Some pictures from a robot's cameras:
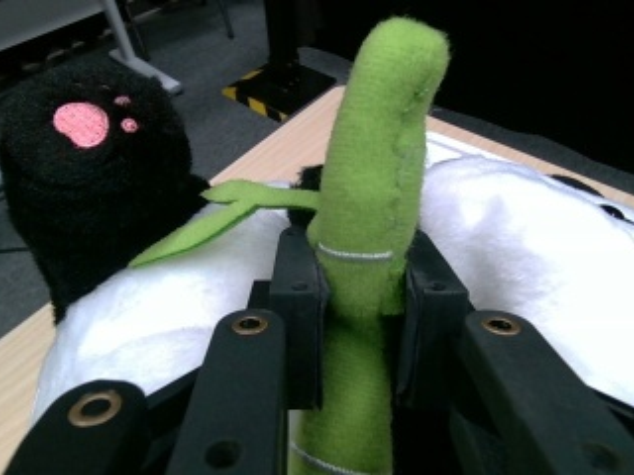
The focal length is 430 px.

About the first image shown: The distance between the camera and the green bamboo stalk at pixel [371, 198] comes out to three inches.
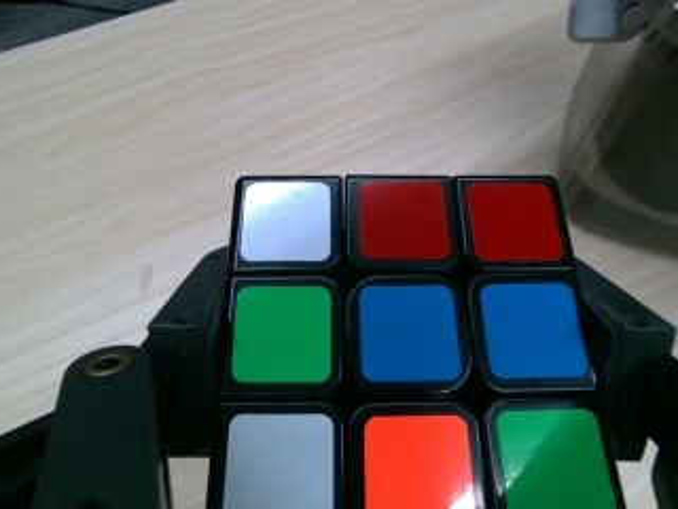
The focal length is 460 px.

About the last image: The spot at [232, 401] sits three inches from the camera.
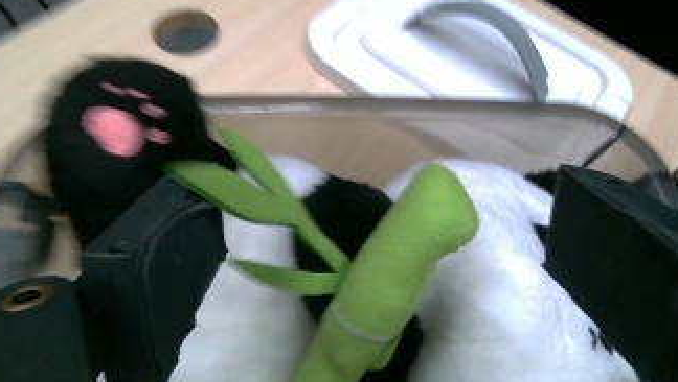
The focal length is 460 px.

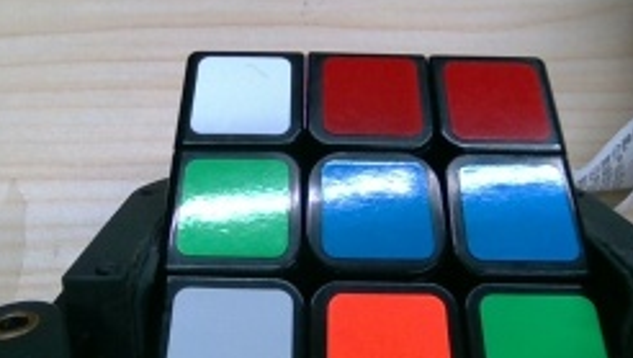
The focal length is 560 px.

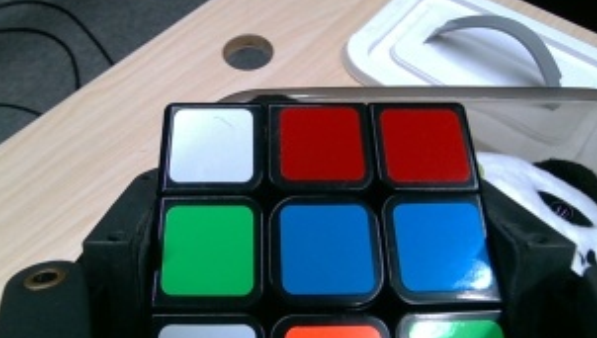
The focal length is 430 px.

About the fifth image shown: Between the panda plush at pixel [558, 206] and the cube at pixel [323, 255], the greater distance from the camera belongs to the panda plush.
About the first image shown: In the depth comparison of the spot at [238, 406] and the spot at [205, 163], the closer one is the spot at [238, 406].
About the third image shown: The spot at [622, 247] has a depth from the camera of three inches.
